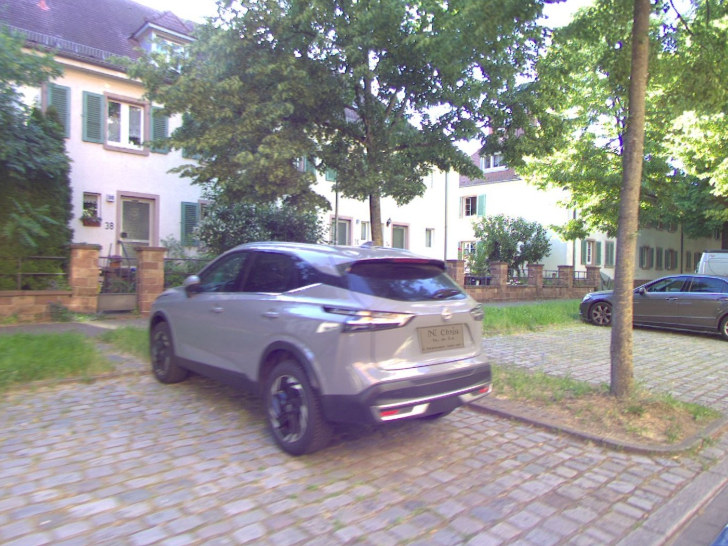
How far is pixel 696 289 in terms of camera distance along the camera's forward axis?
12658 millimetres

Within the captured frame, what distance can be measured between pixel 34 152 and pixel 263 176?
5260 millimetres

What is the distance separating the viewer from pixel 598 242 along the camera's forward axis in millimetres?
30979

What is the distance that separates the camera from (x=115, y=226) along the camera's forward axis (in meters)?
14.5

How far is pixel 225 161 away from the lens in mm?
9597

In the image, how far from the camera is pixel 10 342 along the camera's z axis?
22.0ft

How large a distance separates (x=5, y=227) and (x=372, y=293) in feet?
26.9

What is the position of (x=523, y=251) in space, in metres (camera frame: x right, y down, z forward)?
(8.23, -1.09, 27.43)

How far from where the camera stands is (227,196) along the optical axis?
9.72 metres

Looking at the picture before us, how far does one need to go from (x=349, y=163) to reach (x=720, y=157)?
1312cm

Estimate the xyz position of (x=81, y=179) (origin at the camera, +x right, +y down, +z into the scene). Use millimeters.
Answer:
(-7874, -2505, 13861)

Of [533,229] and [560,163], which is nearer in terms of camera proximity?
[560,163]

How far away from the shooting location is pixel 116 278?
1366 cm

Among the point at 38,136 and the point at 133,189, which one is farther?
the point at 133,189

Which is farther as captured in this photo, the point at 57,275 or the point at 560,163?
the point at 560,163

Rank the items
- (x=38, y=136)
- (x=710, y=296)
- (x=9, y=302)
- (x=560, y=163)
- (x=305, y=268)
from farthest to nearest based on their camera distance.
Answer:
(x=560, y=163) → (x=710, y=296) → (x=38, y=136) → (x=9, y=302) → (x=305, y=268)

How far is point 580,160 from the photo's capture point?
64.9ft

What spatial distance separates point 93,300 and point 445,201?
58.6 feet

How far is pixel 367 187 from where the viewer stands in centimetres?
1050

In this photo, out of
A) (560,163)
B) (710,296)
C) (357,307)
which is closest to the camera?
(357,307)

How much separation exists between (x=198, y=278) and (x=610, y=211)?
62.6 ft

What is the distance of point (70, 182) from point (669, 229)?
39.5 meters

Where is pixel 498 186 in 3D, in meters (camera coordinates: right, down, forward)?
(8.04, -5.04, 31.69)
